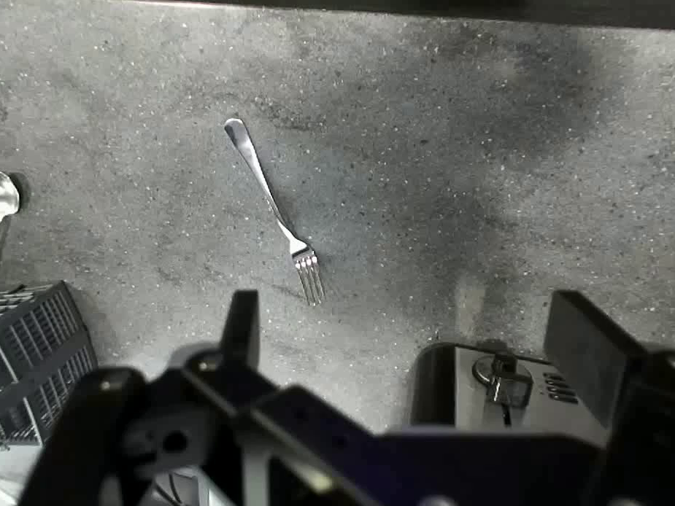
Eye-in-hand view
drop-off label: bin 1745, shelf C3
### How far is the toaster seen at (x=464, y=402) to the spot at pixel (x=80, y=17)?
roughly 0.47 meters

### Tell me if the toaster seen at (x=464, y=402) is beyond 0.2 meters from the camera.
Yes.

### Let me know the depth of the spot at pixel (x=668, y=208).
It's about 0.46 meters away.

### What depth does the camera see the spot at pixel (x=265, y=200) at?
0.52 meters, roughly.

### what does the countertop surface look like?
It's mottled grey with small light speckles all over.

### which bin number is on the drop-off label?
The label says bin 1745.

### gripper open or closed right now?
The gripper is open, with its two fingers spread wide apart.

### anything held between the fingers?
nothing, it's empty

